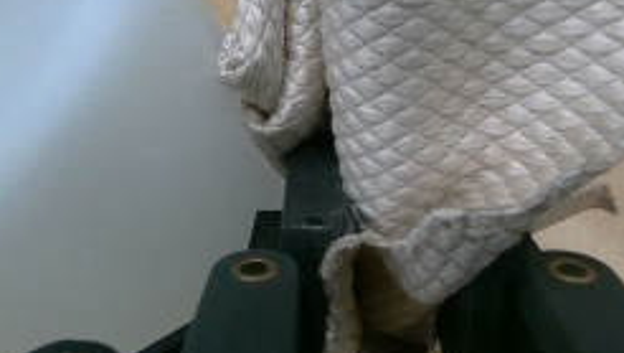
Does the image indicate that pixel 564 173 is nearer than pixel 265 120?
Yes

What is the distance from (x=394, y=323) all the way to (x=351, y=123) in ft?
0.11

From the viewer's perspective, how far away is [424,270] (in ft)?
0.23

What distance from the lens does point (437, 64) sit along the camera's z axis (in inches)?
2.34

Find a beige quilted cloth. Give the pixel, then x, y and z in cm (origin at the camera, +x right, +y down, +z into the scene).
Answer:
[468,44], at (1.7, -1.4, 5.8)

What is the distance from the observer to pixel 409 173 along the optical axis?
0.220 ft

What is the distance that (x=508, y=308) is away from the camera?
0.245 feet

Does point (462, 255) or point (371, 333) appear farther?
point (371, 333)

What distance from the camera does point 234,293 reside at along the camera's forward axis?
0.07m

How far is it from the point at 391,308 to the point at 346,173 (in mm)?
21

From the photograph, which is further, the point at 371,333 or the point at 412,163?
the point at 371,333

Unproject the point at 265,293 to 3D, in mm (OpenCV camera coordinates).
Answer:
(-5, 14, 66)

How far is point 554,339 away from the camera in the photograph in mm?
61

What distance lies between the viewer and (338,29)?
62 millimetres

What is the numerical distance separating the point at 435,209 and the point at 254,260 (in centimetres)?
2.4

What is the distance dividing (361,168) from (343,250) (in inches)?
0.43

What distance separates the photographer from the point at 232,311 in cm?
6.3

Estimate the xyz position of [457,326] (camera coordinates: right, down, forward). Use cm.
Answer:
(2.0, 2.1, 7.7)
